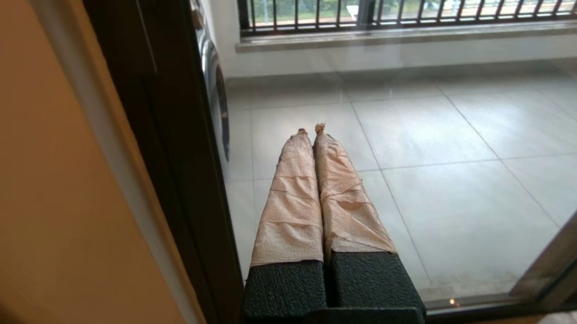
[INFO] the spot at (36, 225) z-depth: 44 centimeters
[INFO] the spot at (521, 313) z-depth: 107 centimeters
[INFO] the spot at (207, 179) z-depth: 57 centimeters
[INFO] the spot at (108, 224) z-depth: 47 centimeters
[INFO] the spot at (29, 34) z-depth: 31 centimeters
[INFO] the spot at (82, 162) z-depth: 40 centimeters
